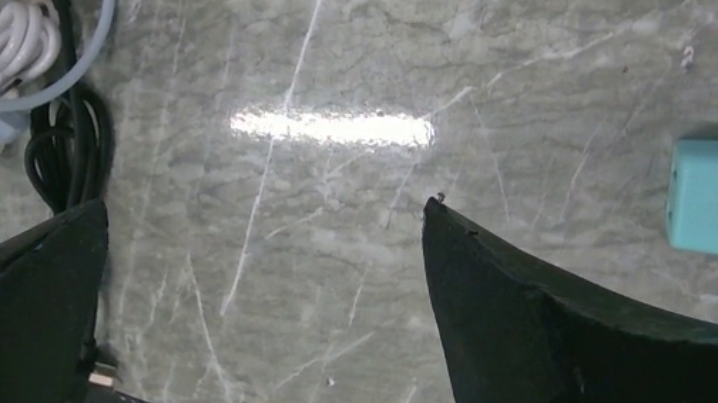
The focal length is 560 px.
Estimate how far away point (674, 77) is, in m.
0.221
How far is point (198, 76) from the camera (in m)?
0.326
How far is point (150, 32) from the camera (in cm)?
33.2
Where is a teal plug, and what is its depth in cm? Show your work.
Location: (695, 207)
Opposite edges: (696, 140), (696, 249)
Size in pixels = 249 - 140 = 109 px
Real size ~ 4.2 cm
Depth = focal length * real size / size in pixels = 560 * 4.2 / 109 = 21.6 cm
